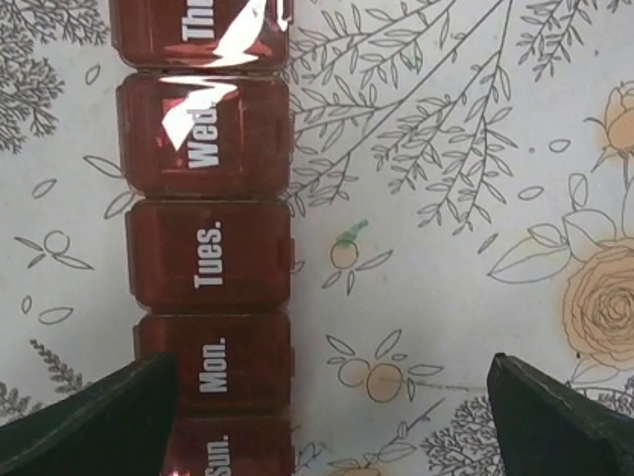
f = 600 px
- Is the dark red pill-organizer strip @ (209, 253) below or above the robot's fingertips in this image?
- In the image, the dark red pill-organizer strip @ (209, 253) is above the robot's fingertips.
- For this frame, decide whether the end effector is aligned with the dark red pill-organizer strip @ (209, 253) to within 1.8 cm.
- nope
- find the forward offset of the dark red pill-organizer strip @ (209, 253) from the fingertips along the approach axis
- About 19 mm along the axis.
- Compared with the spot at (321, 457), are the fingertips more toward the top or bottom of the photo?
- The fingertips are nearer the top of the photo than the spot at (321, 457).
